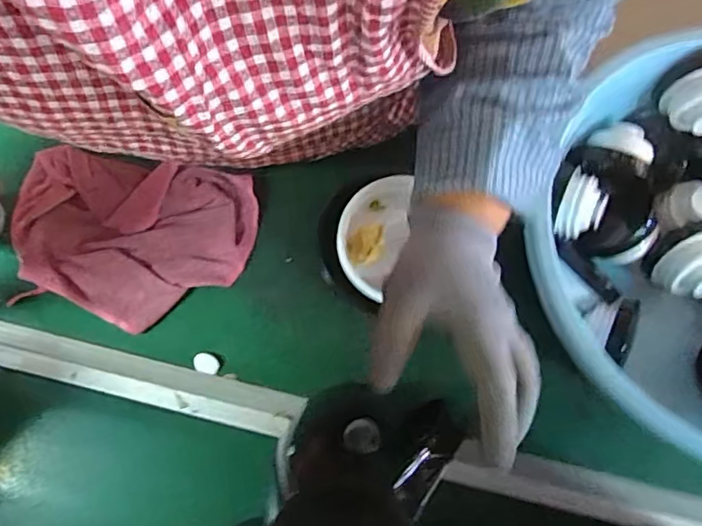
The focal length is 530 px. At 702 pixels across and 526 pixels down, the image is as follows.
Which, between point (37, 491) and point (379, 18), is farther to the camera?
point (37, 491)

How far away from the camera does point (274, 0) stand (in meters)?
0.228

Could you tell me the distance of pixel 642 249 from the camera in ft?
1.678

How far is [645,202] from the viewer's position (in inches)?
19.37

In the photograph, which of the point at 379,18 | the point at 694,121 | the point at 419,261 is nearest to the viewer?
the point at 379,18

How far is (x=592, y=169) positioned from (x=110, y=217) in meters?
0.488

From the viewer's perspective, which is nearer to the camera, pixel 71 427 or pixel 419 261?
pixel 419 261

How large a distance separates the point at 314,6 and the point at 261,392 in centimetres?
37.6

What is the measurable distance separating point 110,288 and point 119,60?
0.374 metres

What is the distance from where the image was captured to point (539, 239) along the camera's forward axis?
414mm

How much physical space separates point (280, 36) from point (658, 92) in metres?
0.417

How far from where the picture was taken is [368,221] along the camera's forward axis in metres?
0.513

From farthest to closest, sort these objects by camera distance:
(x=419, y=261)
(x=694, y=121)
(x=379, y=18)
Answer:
(x=694, y=121) → (x=419, y=261) → (x=379, y=18)

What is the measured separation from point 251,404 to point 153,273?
0.526 ft

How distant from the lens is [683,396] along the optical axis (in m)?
0.525

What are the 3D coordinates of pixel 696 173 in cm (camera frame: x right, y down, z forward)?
(35.2, -9.1, 53.7)

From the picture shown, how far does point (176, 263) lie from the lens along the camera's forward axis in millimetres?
539

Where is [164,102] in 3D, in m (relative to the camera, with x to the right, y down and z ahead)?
(-0.082, -0.071, 0.237)

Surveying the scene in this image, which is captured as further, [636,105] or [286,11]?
[636,105]

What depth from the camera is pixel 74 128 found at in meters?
0.311

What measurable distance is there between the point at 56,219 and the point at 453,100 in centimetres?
42.4

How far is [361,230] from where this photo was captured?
513mm

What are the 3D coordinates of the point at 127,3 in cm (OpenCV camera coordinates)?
(-8.2, -9.5, 19.7)
